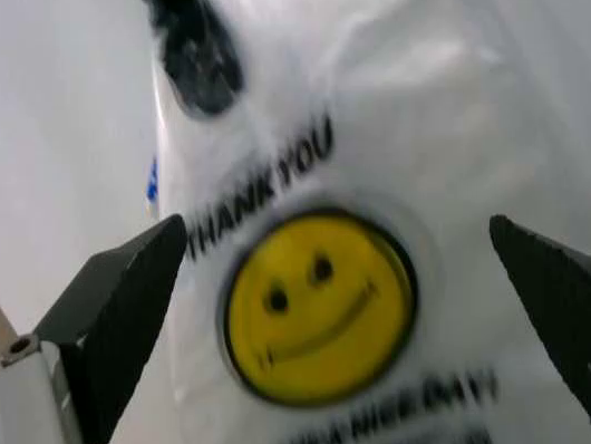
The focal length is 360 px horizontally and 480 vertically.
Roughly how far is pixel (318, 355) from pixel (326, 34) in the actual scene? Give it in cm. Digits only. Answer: 15.7
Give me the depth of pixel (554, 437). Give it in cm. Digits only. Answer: 19.7
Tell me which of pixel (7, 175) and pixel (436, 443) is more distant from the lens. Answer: pixel (7, 175)
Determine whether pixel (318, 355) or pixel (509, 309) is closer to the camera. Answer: pixel (509, 309)
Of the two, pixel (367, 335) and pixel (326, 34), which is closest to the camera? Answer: pixel (326, 34)
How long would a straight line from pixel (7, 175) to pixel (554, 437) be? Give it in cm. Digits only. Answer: 68.3
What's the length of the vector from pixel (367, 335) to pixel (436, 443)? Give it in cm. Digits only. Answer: 7.3
